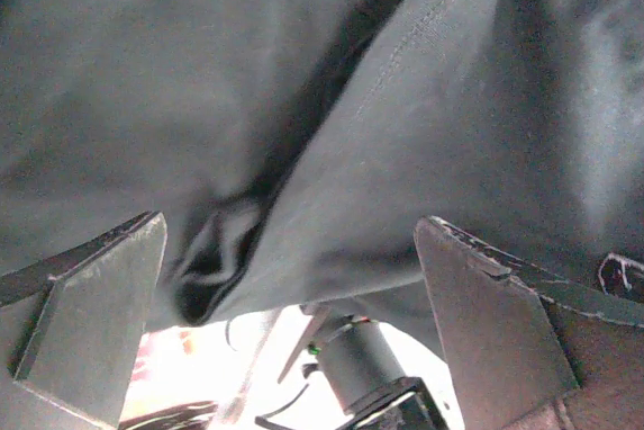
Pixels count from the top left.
what's the forward distance to the black cloth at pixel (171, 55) from the fingertips along the tool axis
[a] 42 mm
[b] 325 mm
[c] 164 mm
[d] 83 mm
a
Would the gripper have to move left or right to meet the black cloth?
[a] left
[b] right
a
